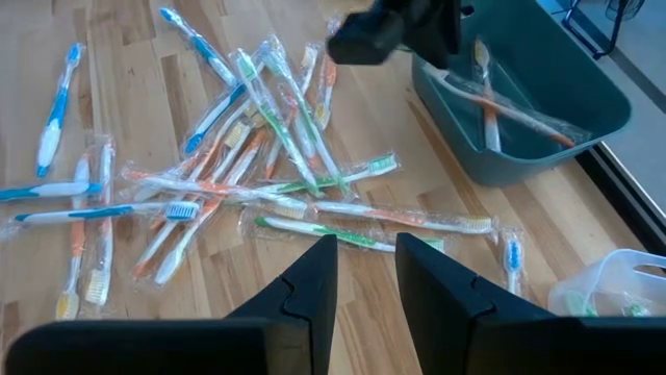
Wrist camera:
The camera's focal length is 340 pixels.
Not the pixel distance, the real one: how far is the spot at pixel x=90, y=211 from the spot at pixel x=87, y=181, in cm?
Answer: 4.3 cm
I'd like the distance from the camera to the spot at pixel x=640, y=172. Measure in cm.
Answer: 129.6 cm
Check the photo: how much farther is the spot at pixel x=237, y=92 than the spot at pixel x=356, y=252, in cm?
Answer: 5.8 cm
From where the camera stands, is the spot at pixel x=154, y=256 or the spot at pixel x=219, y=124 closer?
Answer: the spot at pixel x=154, y=256
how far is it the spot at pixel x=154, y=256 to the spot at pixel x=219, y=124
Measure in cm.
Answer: 15.0 cm
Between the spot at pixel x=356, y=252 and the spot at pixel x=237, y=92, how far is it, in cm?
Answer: 22.3 cm
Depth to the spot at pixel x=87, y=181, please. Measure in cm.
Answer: 34.3 cm
